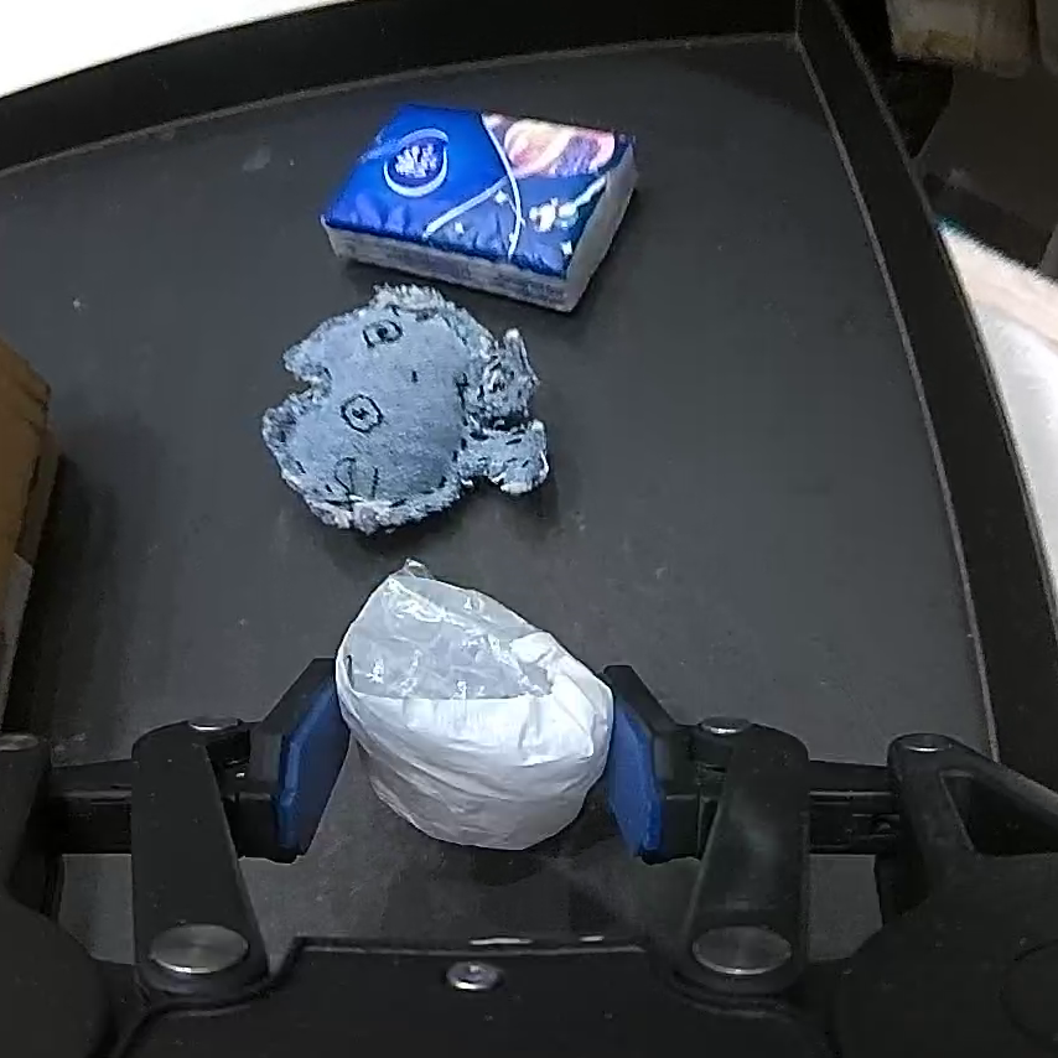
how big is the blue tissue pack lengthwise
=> Roughly 0.076 metres.
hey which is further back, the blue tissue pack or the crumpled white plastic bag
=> The blue tissue pack is the farther one.
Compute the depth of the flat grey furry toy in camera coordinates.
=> That's 0.207 metres.
